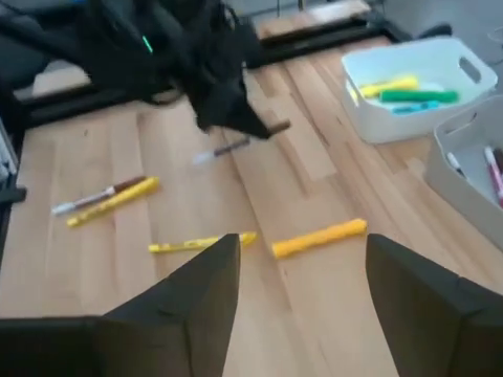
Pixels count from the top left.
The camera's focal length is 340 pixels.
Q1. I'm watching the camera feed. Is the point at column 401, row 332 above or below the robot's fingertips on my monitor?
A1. below

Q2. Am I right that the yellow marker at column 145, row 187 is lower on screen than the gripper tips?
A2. no

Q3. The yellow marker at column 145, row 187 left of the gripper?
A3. yes

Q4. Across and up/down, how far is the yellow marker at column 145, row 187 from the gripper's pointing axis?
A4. 19.6 cm left and 11.2 cm down

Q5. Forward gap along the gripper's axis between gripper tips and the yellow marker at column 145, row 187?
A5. approx. 36.0 cm

